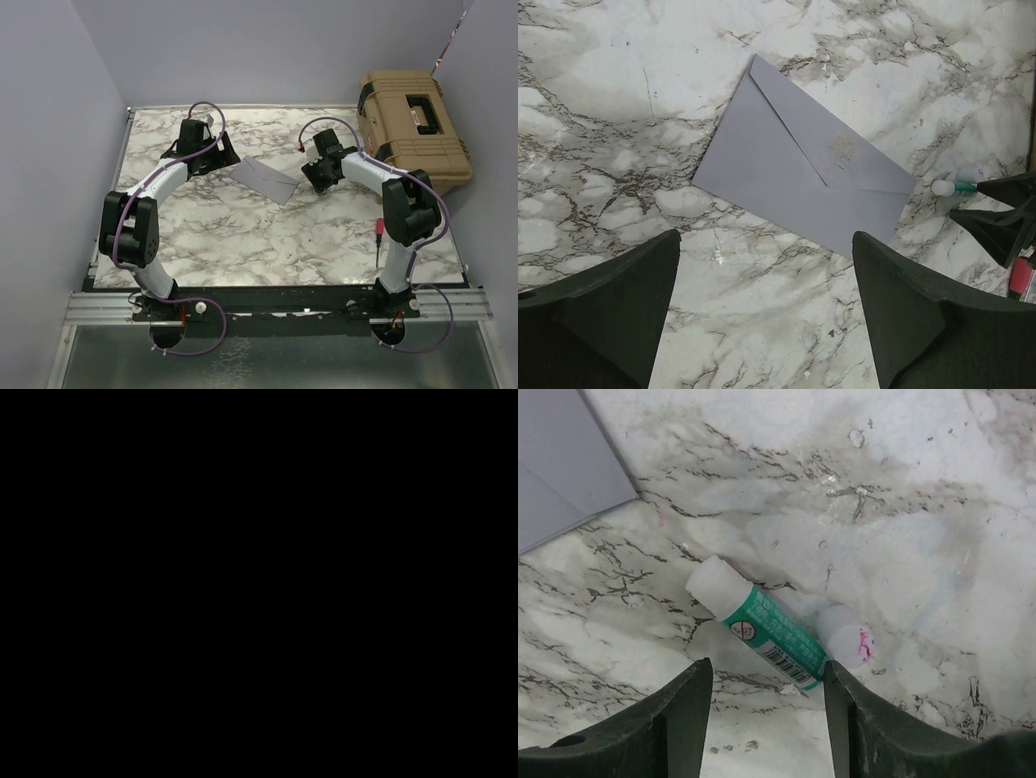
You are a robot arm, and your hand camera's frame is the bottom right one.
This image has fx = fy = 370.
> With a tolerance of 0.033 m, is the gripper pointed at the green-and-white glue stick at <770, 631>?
Yes.
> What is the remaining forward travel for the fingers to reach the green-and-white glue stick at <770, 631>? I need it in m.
0.006 m.
